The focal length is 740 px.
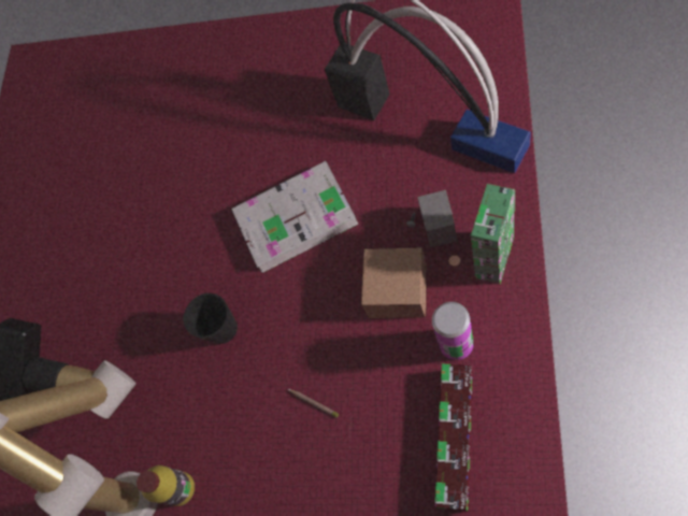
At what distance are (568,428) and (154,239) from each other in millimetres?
1118

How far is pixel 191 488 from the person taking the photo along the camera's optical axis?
116.0cm

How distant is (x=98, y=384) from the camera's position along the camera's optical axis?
1114 millimetres

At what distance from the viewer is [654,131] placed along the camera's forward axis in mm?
2083

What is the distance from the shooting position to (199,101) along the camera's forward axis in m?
1.459

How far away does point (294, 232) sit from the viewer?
50.23 inches

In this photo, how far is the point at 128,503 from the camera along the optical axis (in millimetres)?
1115

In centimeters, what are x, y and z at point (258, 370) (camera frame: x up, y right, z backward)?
(-18.5, -14.1, -122.2)

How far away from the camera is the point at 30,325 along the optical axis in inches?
45.54

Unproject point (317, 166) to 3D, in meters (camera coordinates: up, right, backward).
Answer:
(0.164, -0.047, -1.317)

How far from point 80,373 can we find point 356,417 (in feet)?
1.412

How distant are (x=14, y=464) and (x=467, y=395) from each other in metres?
0.625

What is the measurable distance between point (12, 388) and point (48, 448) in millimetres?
152

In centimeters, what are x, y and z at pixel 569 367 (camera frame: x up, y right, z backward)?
(-28.0, 57.8, -188.4)

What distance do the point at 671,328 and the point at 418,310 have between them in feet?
3.315

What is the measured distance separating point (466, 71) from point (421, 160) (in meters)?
0.200

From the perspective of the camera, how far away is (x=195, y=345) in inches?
49.68

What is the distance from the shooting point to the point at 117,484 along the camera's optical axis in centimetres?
109.2
